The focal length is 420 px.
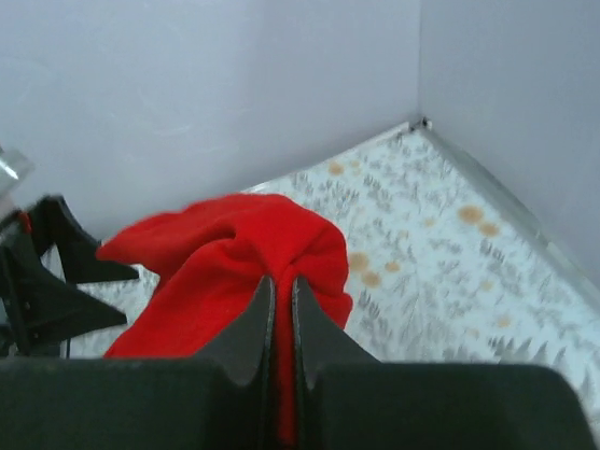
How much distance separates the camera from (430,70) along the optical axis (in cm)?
78.8

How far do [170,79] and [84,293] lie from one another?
430 mm

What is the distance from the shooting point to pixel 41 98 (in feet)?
2.050

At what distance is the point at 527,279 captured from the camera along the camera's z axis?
58.9cm

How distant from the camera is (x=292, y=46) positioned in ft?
2.315

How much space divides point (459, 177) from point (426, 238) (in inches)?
6.04

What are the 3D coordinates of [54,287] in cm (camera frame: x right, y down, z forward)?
(-20.5, 5.3, 34.5)

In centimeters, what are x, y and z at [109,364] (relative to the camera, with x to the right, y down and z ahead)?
(-1.6, 1.1, 3.4)

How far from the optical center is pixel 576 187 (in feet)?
1.865

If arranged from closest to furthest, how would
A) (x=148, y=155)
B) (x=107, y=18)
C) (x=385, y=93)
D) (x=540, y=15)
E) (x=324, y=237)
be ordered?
1. (x=324, y=237)
2. (x=540, y=15)
3. (x=107, y=18)
4. (x=148, y=155)
5. (x=385, y=93)

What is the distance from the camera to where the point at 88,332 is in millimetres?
366

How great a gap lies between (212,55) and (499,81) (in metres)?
0.440

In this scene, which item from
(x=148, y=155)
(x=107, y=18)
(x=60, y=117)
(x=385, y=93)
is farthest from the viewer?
(x=385, y=93)

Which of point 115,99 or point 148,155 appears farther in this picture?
point 148,155

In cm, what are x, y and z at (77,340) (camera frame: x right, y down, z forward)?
(-34.7, 18.0, 64.3)

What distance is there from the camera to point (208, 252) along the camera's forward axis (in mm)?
155

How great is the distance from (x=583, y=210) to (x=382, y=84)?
41.2 centimetres

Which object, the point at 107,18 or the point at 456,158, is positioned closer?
the point at 107,18

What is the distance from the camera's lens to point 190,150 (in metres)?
0.766

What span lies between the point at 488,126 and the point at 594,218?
218mm

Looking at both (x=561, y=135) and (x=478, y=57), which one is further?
(x=478, y=57)

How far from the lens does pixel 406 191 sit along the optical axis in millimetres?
743
